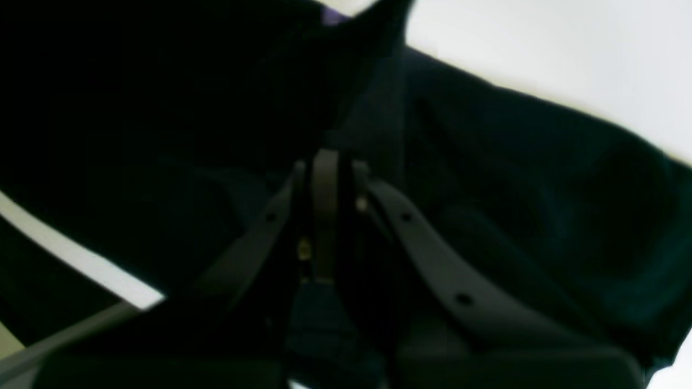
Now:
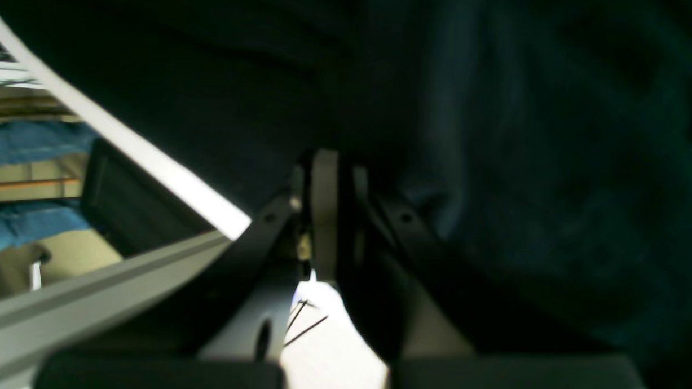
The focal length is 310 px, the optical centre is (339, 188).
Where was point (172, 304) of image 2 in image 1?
on the gripper
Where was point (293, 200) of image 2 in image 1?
on the gripper
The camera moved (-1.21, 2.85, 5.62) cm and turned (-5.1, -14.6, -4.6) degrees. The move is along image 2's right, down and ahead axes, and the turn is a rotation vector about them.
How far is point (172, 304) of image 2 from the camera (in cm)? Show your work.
In image 1: it moves with the camera, so can't triangulate
Depth ≈ 5.4 cm
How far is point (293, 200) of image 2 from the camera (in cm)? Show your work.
In image 1: it moves with the camera, so can't triangulate
Depth ≈ 9.1 cm
